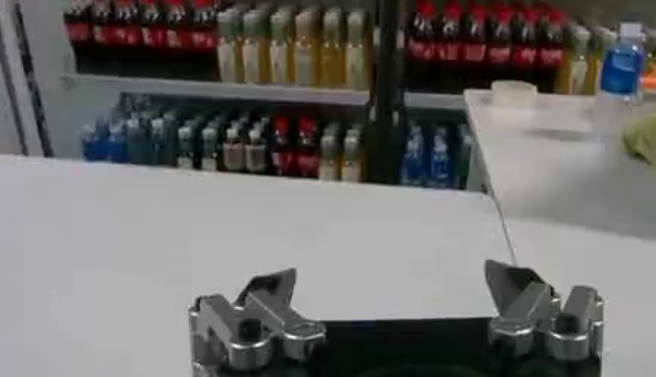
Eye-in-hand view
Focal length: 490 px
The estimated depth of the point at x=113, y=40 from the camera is 5 feet.
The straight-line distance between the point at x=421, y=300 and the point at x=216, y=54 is 4 feet.
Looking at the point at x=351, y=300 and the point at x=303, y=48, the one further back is the point at x=303, y=48.
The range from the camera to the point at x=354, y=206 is 2 feet.
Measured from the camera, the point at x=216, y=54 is 5 feet away.
